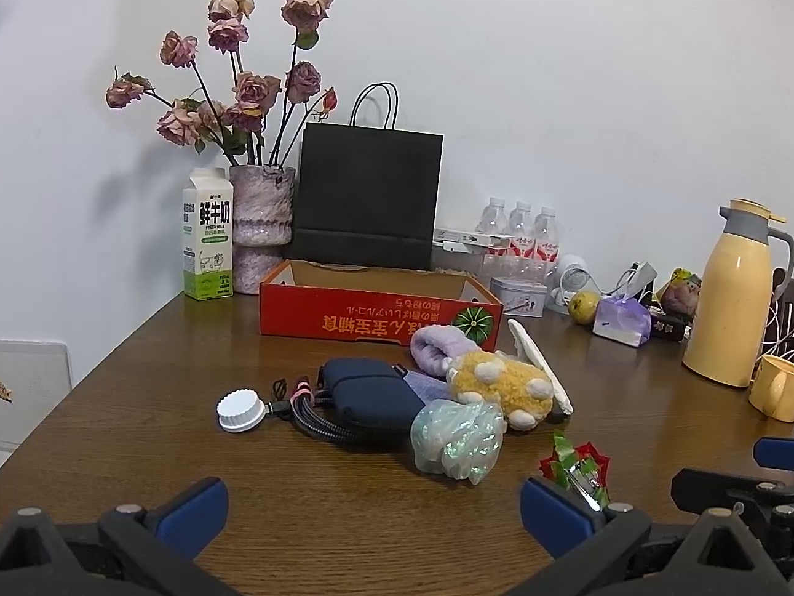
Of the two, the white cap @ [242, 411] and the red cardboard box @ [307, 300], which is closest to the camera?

white cap

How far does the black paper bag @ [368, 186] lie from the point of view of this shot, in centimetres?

77.5

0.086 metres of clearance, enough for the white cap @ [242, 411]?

yes

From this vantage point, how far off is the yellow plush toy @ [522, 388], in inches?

15.5

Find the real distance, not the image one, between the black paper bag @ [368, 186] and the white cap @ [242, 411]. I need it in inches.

21.9

